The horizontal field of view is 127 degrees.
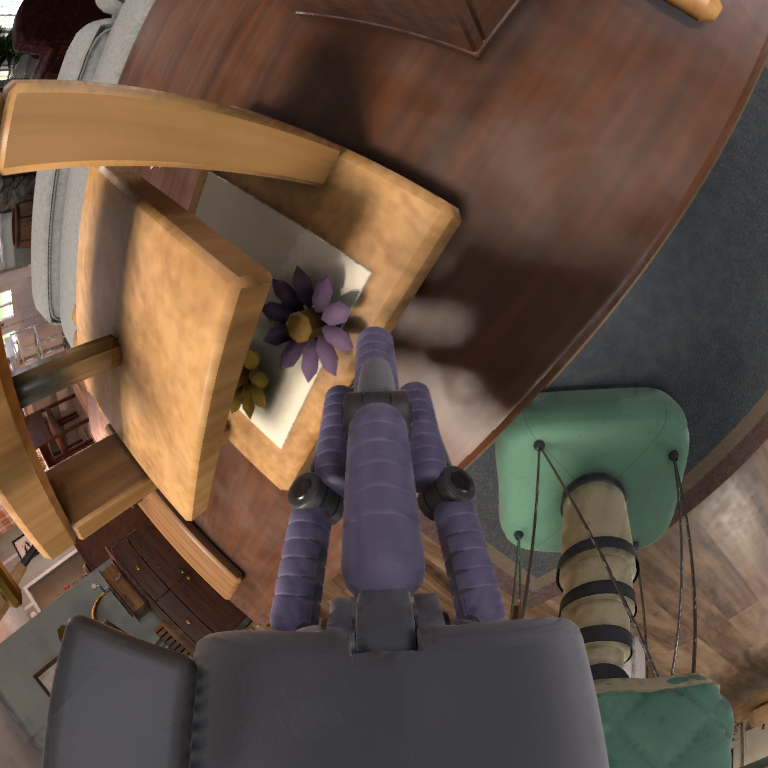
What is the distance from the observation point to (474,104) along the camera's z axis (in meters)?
0.114

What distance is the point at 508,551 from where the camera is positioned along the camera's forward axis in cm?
112.3

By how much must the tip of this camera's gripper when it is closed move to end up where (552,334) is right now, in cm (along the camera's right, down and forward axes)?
(7.6, -2.6, 0.6)

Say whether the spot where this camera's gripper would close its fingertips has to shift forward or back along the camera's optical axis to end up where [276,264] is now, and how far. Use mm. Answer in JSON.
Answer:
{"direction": "forward", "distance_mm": 22}

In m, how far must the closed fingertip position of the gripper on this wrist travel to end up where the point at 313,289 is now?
0.054

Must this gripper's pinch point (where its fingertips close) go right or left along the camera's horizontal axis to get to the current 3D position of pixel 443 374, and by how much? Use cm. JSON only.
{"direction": "right", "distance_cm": 3.2}

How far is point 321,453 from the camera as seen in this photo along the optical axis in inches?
4.57

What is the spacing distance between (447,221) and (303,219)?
6.5 centimetres

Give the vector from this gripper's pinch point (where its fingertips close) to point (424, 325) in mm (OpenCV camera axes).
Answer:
(22, -33, 31)

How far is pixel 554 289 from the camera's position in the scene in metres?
0.132

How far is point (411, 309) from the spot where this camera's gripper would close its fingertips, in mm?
53

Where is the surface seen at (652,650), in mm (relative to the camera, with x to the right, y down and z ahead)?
(1340, 1330, 987)

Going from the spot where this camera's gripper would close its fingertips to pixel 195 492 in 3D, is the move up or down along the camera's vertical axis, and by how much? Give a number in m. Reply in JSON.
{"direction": "down", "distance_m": 0.041}

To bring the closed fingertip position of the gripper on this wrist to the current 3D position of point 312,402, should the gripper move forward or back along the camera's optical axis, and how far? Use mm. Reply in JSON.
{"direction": "forward", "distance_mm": 45}

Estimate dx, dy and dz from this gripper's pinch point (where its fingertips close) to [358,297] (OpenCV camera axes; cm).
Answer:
(-0.8, -4.1, 1.1)

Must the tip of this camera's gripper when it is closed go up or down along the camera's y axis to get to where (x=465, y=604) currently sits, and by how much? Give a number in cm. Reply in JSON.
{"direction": "down", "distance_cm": 5.5}

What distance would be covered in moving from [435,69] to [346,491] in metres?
0.175

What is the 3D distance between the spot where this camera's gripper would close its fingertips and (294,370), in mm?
59

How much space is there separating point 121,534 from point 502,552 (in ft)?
10.003

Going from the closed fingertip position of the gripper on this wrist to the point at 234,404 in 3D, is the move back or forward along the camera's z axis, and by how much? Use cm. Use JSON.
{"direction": "forward", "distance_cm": 5.2}
